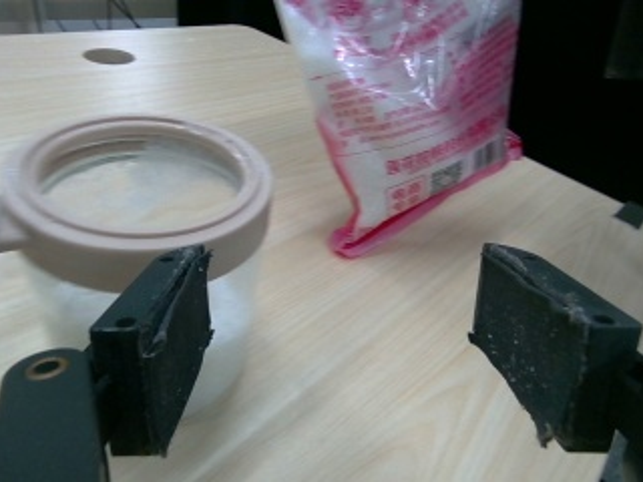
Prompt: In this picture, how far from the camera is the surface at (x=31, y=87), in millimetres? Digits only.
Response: 354

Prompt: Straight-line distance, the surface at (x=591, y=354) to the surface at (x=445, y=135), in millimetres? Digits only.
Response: 216

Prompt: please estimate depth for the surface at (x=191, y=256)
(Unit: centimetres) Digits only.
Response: 9.6

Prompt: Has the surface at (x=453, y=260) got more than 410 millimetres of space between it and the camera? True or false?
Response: false

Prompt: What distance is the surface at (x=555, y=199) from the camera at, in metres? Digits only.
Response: 0.401

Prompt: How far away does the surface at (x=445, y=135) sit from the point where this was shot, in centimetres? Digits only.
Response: 26.6

